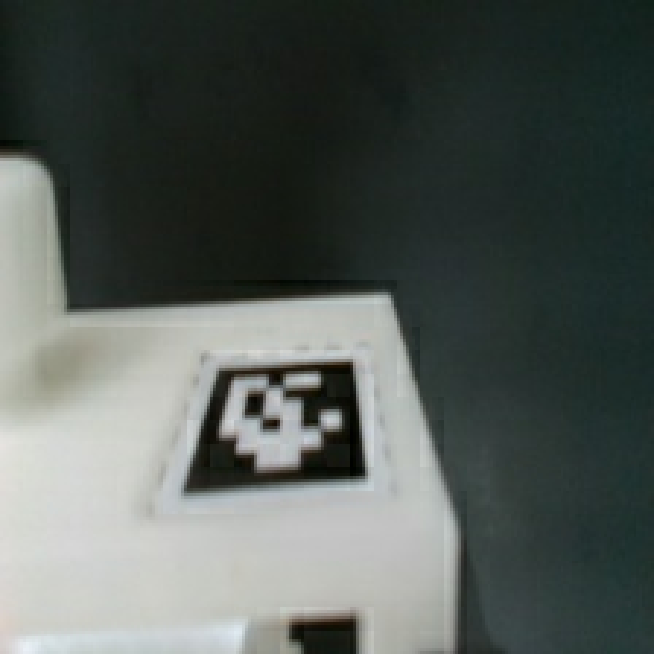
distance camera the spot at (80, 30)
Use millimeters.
118 millimeters
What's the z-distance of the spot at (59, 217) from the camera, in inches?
5.0 inches
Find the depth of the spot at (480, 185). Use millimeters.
127 millimeters
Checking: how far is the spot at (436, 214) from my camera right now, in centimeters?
12.8 centimeters
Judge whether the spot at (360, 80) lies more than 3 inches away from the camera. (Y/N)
Y
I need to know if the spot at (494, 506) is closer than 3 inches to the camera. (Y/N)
N
